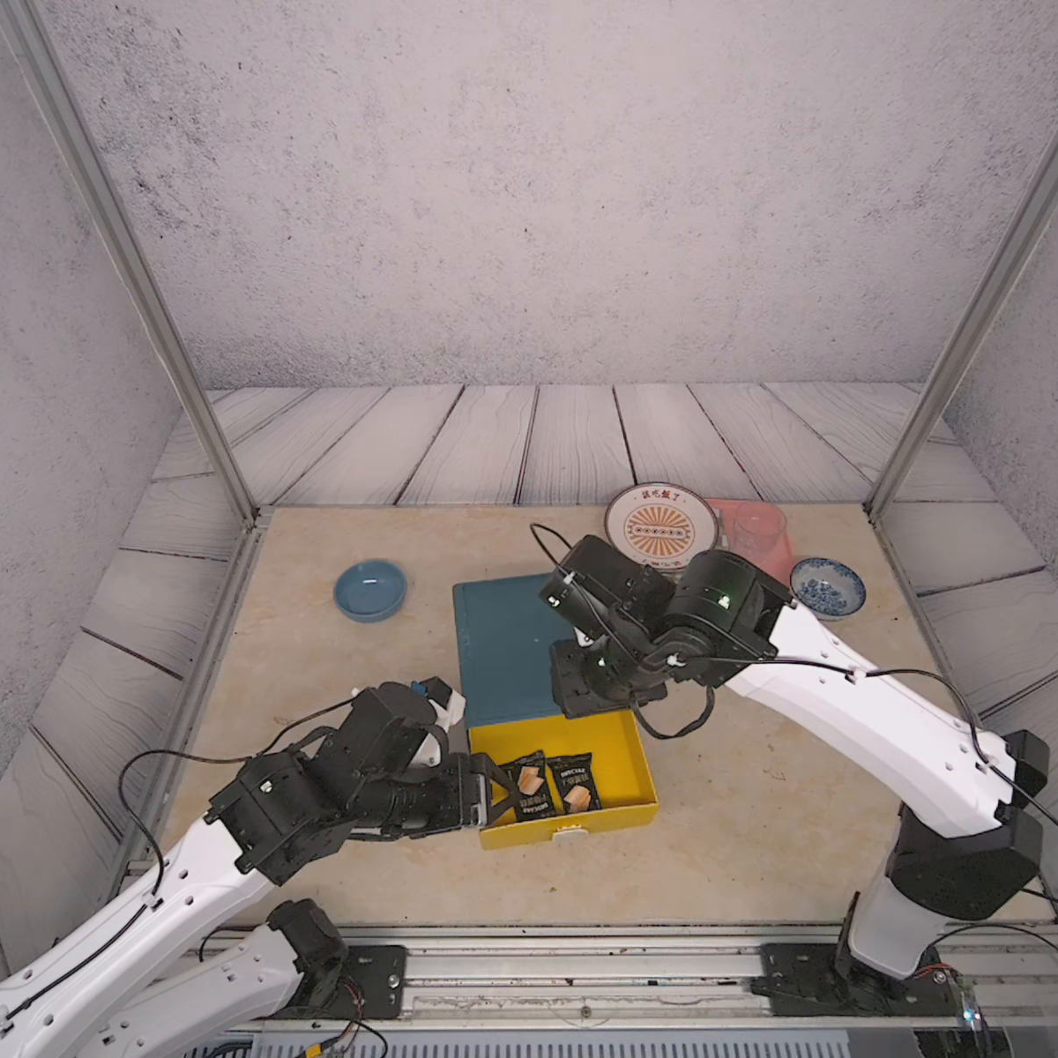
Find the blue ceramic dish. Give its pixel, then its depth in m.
(371, 590), 1.102 m
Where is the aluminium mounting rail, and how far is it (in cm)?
(456, 979), 76.1 cm
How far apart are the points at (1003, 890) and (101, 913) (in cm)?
58.6
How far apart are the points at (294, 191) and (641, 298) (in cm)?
49.0
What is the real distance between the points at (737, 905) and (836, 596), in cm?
51.6
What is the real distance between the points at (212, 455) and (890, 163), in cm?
109.1
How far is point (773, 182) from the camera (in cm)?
85.5
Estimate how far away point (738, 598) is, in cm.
44.3
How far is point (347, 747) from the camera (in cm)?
53.3
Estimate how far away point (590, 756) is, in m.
0.759
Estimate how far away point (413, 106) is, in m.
0.791
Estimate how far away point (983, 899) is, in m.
0.442
